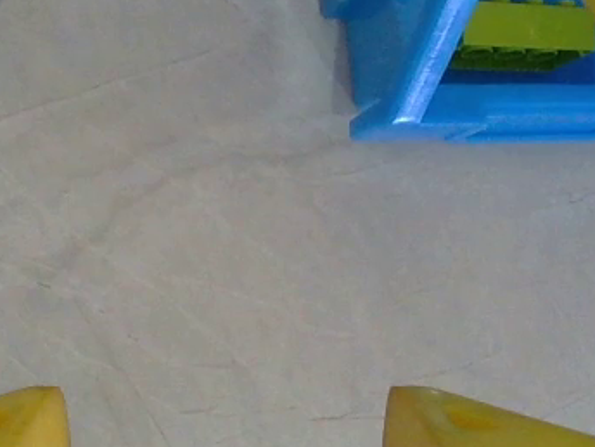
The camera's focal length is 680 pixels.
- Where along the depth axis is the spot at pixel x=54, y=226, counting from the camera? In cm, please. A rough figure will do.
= 25
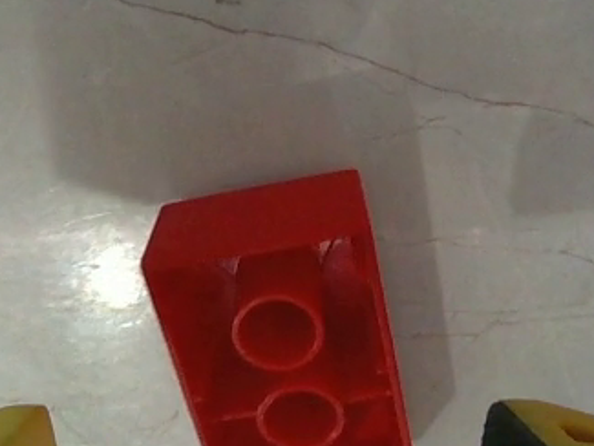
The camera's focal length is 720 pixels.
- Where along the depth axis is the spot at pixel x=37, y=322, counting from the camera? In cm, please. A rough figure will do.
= 13
